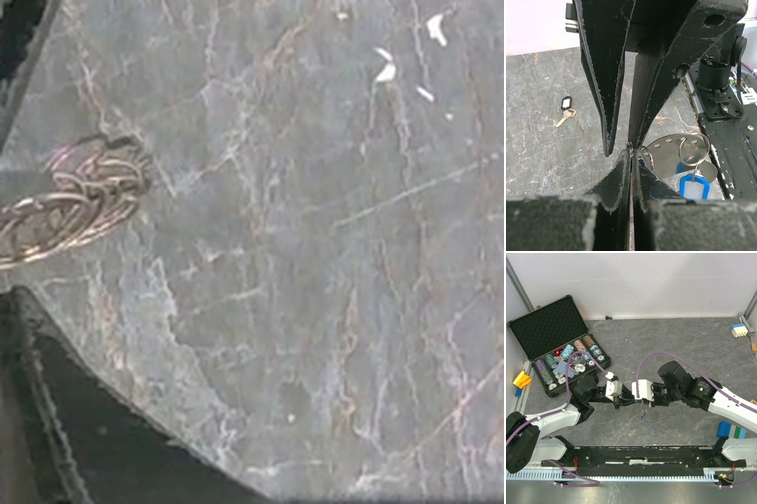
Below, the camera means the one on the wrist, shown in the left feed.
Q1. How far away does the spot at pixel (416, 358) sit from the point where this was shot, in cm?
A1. 41.9 centimeters

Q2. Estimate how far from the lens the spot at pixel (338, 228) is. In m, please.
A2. 0.395 meters

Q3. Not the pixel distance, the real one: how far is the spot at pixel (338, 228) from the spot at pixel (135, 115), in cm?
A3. 8.6 centimeters

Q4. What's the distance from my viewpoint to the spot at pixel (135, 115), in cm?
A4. 35.0 centimeters

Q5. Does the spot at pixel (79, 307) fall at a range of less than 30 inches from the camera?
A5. yep

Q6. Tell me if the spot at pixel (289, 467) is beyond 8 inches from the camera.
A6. yep

